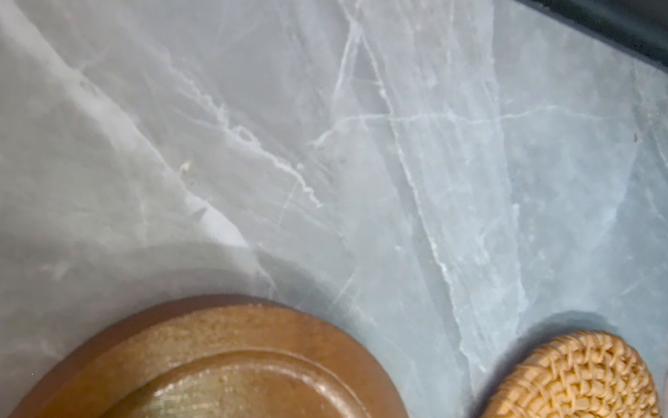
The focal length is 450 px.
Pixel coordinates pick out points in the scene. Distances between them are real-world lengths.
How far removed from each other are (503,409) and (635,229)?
3.54 inches

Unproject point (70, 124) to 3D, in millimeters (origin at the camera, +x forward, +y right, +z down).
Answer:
(77, -49, -16)

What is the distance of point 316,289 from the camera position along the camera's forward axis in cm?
11.3

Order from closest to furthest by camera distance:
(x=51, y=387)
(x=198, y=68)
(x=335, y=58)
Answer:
1. (x=51, y=387)
2. (x=198, y=68)
3. (x=335, y=58)

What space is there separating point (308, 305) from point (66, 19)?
0.256ft

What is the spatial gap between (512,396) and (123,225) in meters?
0.125

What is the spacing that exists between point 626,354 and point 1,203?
0.662 feet

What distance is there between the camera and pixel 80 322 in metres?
0.077

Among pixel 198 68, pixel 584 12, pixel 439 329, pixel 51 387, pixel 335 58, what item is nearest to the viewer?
pixel 51 387

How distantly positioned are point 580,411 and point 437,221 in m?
0.089

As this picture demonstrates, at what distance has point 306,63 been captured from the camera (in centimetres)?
11.1

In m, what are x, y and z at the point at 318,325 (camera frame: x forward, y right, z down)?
(0.100, -0.004, 0.024)

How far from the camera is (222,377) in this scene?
0.086 metres

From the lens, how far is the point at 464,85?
0.144m

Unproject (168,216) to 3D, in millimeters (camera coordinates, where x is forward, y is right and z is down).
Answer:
(89, -34, 1)

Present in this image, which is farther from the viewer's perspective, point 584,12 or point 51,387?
point 584,12

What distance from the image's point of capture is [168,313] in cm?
8.2

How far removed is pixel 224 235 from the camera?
9.7cm

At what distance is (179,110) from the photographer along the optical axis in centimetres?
9.1

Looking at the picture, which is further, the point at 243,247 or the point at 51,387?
the point at 243,247

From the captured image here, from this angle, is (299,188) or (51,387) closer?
(51,387)

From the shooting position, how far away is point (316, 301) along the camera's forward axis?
0.113 meters
